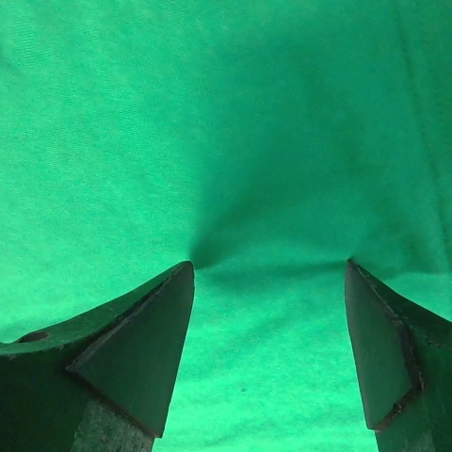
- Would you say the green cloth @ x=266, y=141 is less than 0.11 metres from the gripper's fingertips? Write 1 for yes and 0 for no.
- 1
